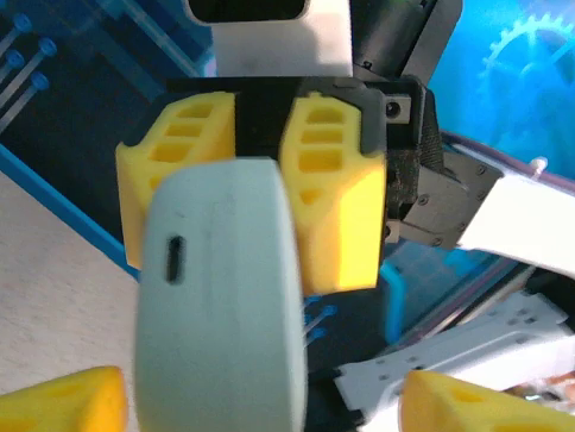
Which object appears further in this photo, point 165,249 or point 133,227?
point 133,227

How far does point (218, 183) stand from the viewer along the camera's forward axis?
0.266 feet

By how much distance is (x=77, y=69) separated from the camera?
55.9 cm

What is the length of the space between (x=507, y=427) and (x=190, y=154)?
0.291 feet

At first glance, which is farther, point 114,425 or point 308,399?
point 308,399

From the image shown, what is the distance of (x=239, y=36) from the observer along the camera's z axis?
15.8cm

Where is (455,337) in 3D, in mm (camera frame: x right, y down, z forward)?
(144, 105, 405)

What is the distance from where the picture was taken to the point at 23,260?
0.430 meters

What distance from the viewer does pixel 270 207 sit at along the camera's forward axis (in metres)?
0.078

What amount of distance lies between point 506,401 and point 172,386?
0.052 m

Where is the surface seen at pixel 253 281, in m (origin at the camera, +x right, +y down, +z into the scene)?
(-0.005, 0.010, 0.069)

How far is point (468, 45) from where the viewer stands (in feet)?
1.779

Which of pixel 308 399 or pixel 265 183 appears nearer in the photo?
pixel 265 183

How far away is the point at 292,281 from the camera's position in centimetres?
7.7

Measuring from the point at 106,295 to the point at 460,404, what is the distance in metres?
0.489

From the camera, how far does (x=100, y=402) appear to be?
7.6cm

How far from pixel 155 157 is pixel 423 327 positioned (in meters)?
0.704

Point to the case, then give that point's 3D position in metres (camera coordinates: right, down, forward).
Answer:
(221, 321), at (-0.010, 0.015, 0.066)
